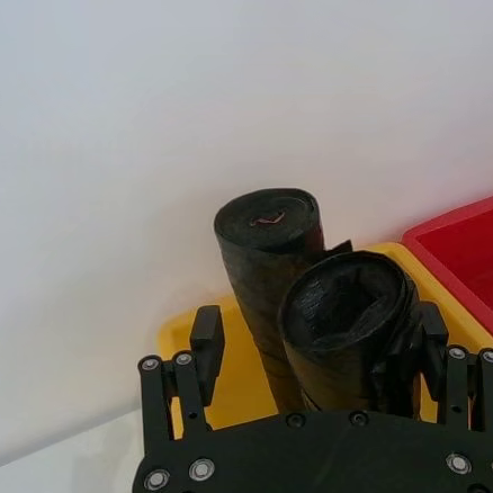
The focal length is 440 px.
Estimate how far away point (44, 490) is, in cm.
28.3
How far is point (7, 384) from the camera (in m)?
0.282
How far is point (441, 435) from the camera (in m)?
0.110
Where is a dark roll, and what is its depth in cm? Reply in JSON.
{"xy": [341, 348], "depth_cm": 14.6}
